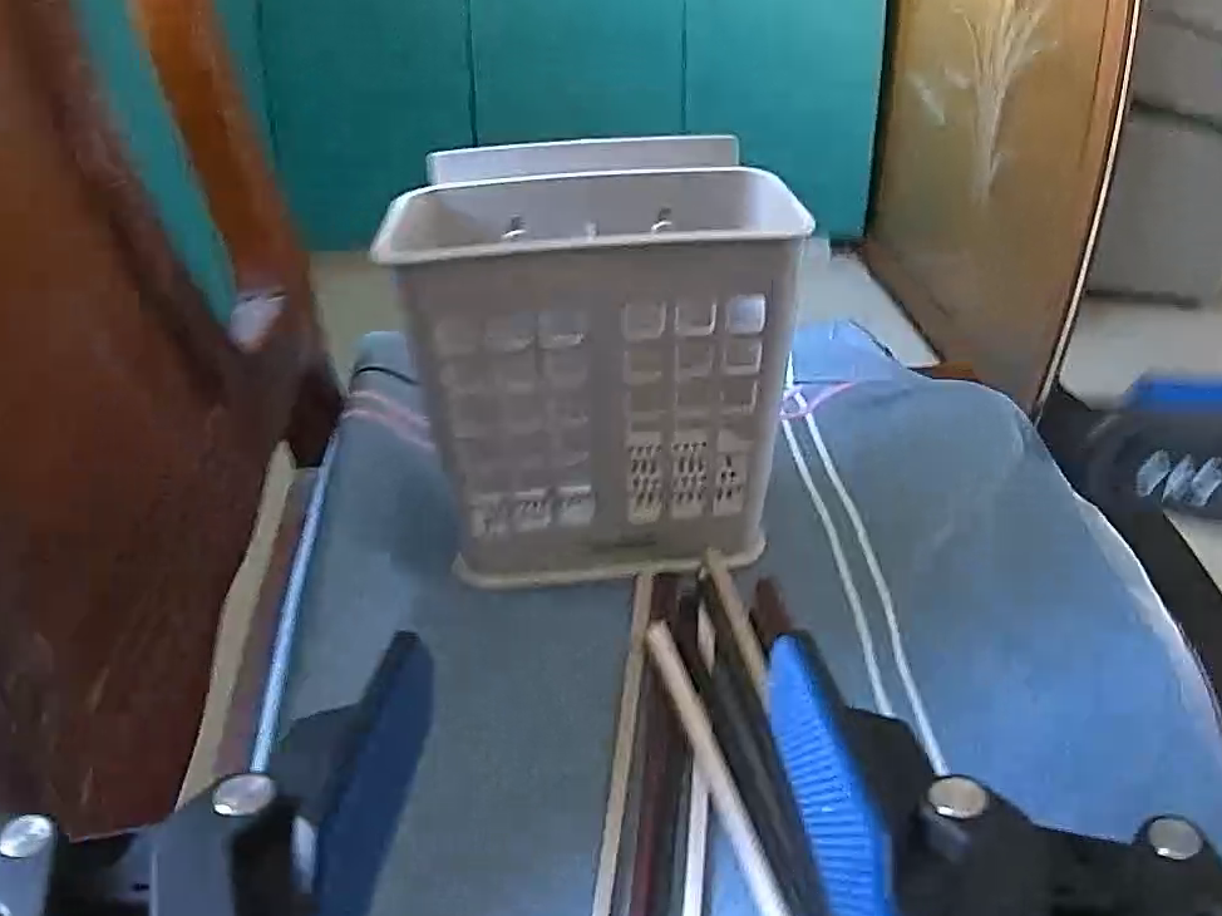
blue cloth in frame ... Yep
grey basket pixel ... (596, 392)
